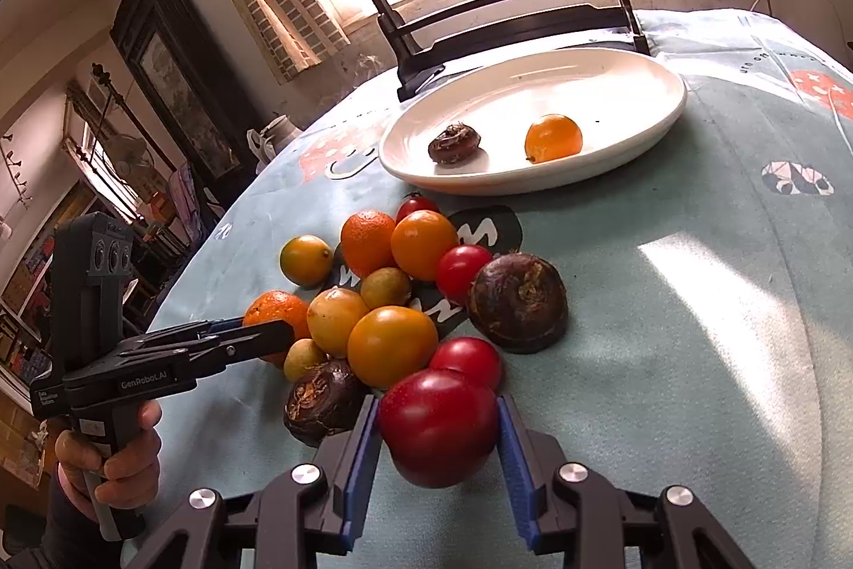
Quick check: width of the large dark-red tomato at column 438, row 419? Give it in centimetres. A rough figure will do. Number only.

4

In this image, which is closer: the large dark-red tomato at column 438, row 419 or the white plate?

large dark-red tomato

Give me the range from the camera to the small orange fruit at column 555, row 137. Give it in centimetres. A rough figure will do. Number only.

19

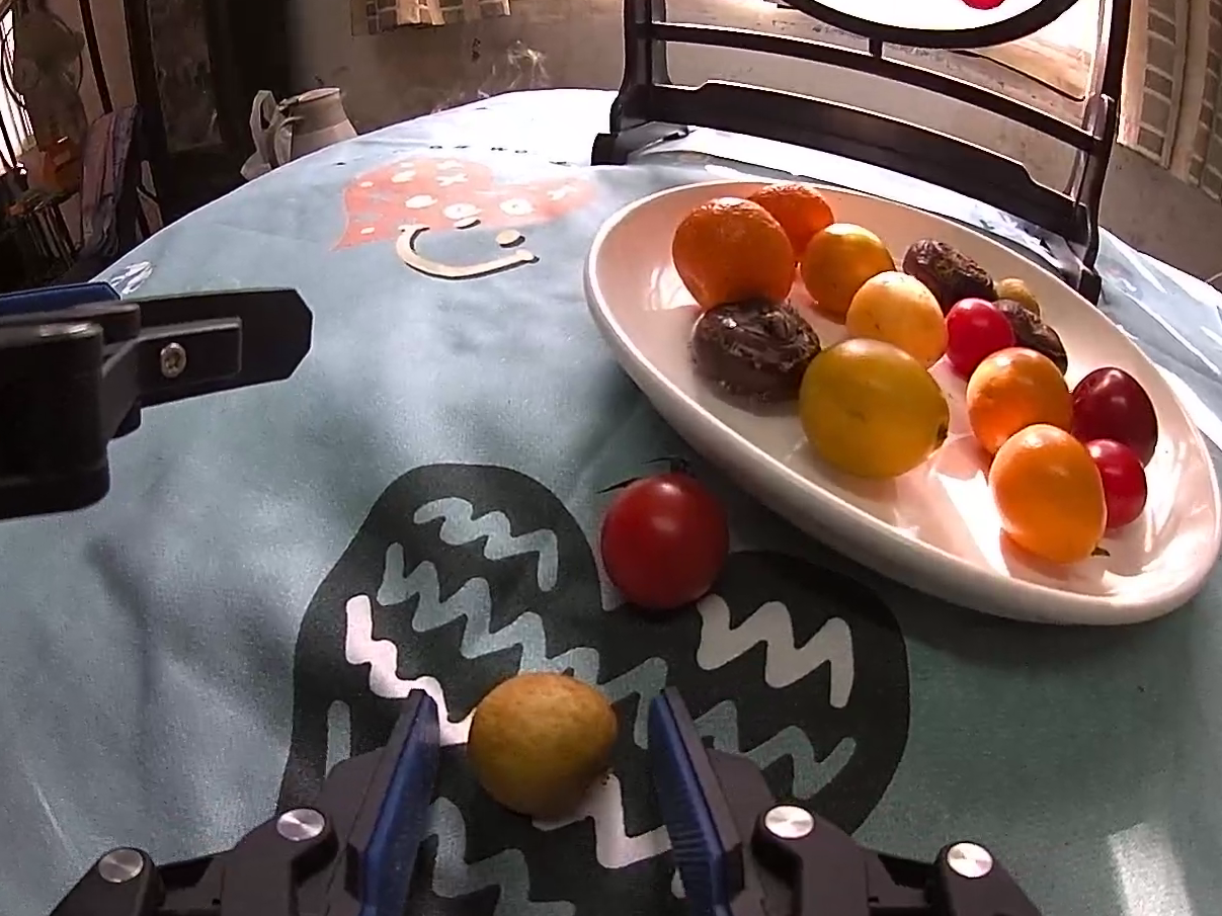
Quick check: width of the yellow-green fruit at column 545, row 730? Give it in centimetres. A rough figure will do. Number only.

3

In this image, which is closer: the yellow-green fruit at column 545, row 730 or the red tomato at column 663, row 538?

yellow-green fruit

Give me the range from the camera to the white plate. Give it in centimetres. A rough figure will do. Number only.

11

